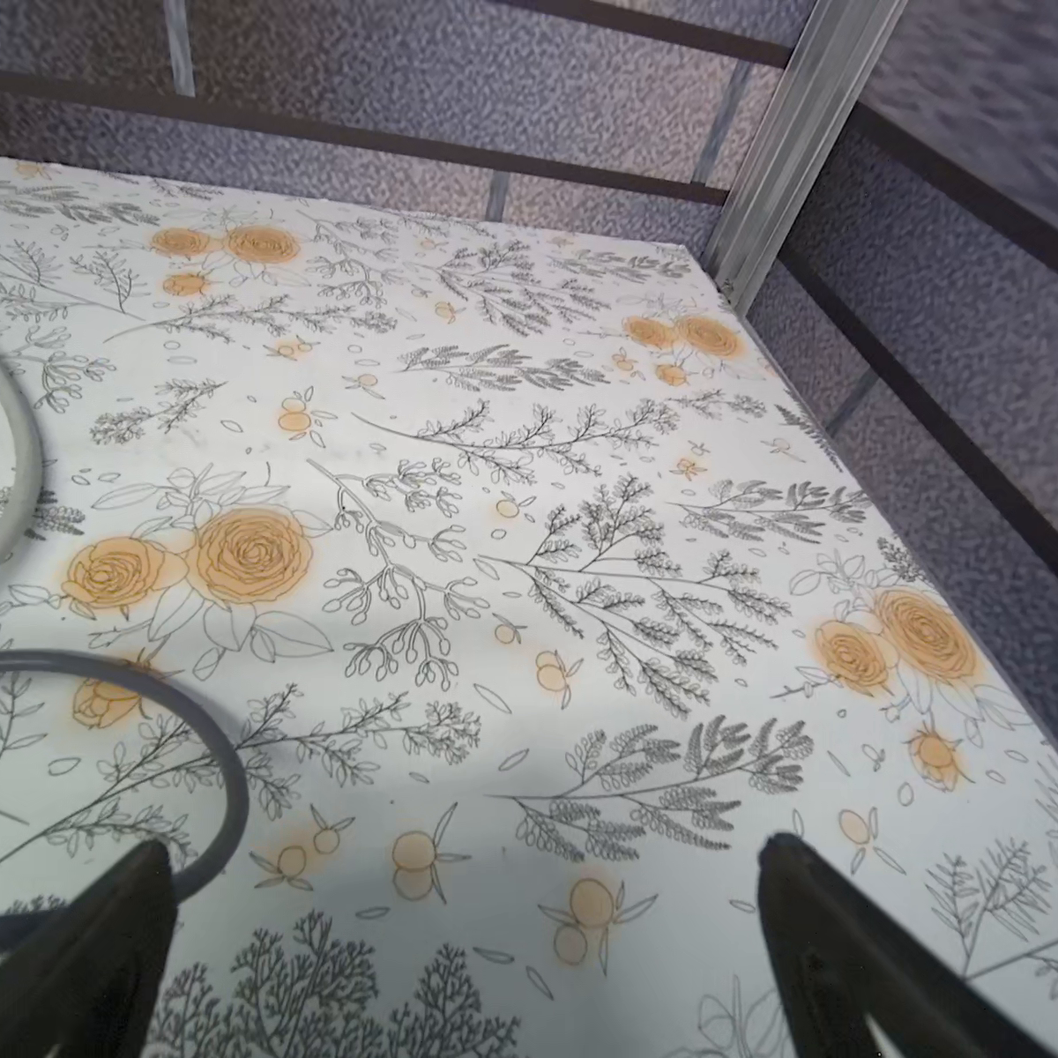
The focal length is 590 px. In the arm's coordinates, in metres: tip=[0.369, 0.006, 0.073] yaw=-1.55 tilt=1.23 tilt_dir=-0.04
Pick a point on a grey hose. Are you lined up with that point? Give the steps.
Grey hose: pixel (118, 677)
Going straight down, the gripper lands at: (420, 954)
Error right in the image ≈ -0.089 m
Error up in the image ≈ 0.058 m
Image right, in the arm's axes = (cos(yaw), sin(yaw)) = (cos(-1.55), sin(-1.55)) = (0.021, -1.000)
Image up, in the arm's axes = (-sin(yaw), cos(yaw)) = (1.000, 0.021)
Move = error right × image right + error up × image up = -0.089 × (0.021, -1.000) + 0.058 × (1.000, 0.021) = (0.056, 0.090) m
Goal = tip + move = (0.369, 0.006) + (0.056, 0.090) = (0.425, 0.096) m
Distance to move = √(0.056² + 0.090²) = 0.106 m
Lined up (within 0.02 m)? 0.106 ≥ 0.02, so no
